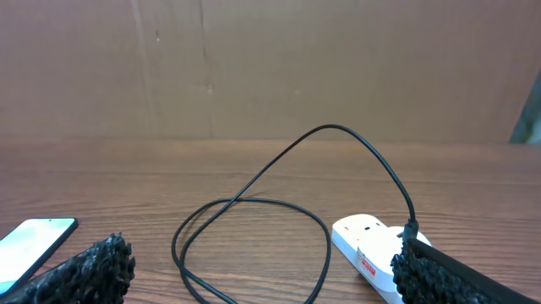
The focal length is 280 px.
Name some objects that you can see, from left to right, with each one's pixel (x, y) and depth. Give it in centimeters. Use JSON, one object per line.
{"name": "smartphone", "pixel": [24, 250], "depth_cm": 32.8}
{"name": "white power strip", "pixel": [368, 243], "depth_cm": 27.4}

